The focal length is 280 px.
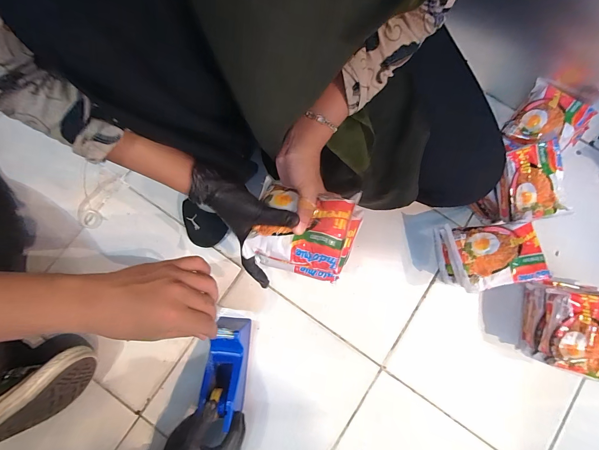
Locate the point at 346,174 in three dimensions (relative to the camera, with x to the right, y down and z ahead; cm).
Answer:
(7.6, -8.1, 45.3)

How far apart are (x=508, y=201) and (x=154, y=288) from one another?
53.8 centimetres

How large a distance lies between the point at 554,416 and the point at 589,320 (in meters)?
0.194

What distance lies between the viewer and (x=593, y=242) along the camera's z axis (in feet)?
1.781

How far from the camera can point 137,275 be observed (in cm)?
30.9

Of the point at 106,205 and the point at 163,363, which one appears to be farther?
the point at 106,205

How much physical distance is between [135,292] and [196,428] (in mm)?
248

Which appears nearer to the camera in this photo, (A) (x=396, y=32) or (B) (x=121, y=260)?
(A) (x=396, y=32)

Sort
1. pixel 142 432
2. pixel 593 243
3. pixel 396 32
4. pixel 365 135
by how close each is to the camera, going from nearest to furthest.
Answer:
pixel 396 32, pixel 365 135, pixel 142 432, pixel 593 243

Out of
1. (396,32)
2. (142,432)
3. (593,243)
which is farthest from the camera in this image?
(593,243)

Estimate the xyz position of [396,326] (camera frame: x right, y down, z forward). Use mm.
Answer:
(174, 183, 508)

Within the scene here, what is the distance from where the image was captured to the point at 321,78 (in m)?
0.277

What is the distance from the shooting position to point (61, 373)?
41.2cm

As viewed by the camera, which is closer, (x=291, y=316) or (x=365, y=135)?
(x=365, y=135)

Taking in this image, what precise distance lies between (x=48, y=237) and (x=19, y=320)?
0.352 m

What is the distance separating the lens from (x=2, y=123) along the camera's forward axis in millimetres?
595

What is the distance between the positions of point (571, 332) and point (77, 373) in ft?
2.432

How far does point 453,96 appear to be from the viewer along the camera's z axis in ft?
1.405

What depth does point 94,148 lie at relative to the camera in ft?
0.921

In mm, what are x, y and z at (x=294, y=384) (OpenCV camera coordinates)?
(-9, 281, 500)

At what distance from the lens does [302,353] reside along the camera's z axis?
507 millimetres

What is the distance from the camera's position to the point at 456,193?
0.449 metres

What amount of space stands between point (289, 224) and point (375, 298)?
0.884ft
